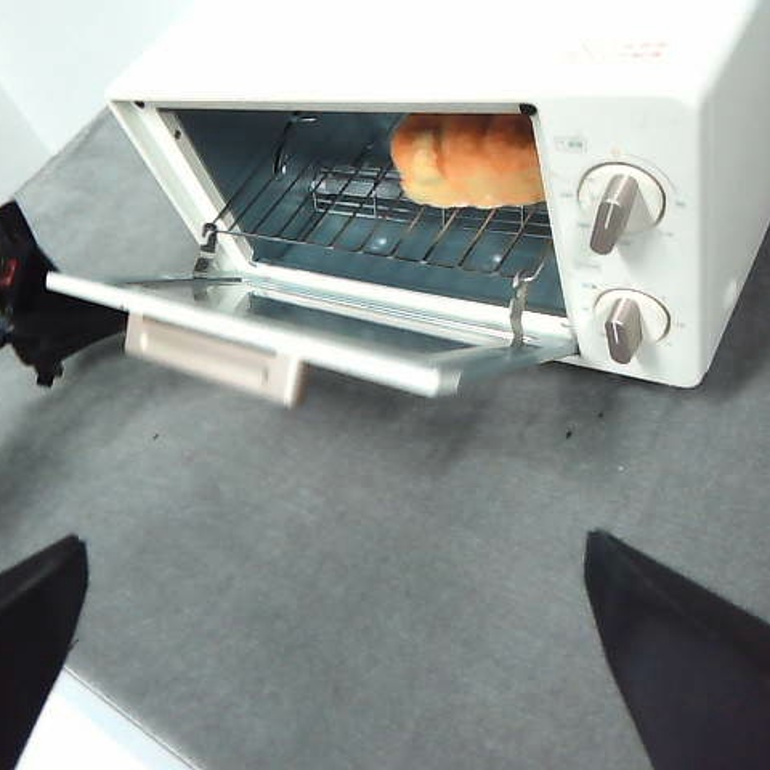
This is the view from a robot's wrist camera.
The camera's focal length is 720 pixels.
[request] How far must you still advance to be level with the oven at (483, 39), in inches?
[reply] 10.4 in or so.
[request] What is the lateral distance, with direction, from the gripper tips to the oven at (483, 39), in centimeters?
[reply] Roughly 6.8 cm right for the oven at (483, 39).
